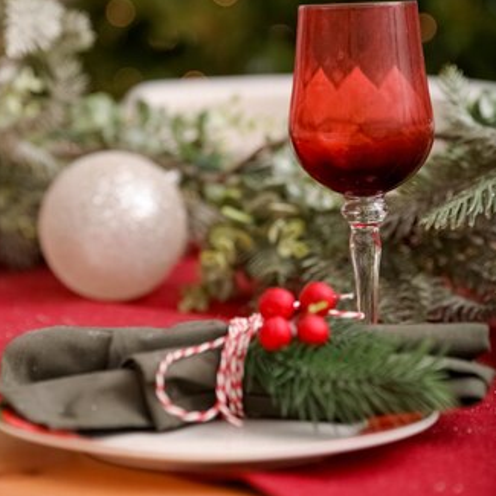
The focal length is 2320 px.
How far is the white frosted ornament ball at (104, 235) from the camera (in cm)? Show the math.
Opposite edges: (38, 226), (188, 226)
Real size ≈ 9.8 cm
Size in the image = 188 - 38 = 150 px
Distance from the camera = focal length * real size / size in the image = 2320 * 9.8 / 150 = 151.6 cm
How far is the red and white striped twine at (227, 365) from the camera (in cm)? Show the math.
Opposite edges: (236, 317), (236, 425)
Real size ≈ 5.2 cm
Size in the image = 425 - 317 = 108 px
Distance from the camera = focal length * real size / size in the image = 2320 * 5.2 / 108 = 111.7 cm
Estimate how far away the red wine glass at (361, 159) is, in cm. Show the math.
Opposite edges: (357, 3), (369, 323)
Real size ≈ 16.5 cm
Size in the image = sqrt((369 - 357)^2 + (323 - 3)^2) = 320 px
Distance from the camera = focal length * real size / size in the image = 2320 * 16.5 / 320 = 119.6 cm
